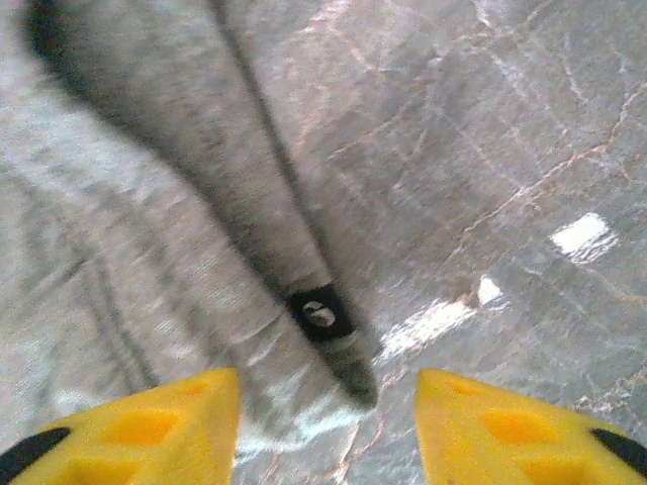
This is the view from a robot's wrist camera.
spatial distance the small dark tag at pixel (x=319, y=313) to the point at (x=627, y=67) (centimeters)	10
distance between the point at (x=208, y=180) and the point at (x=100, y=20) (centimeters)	5
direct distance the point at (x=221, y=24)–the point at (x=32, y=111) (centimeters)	6
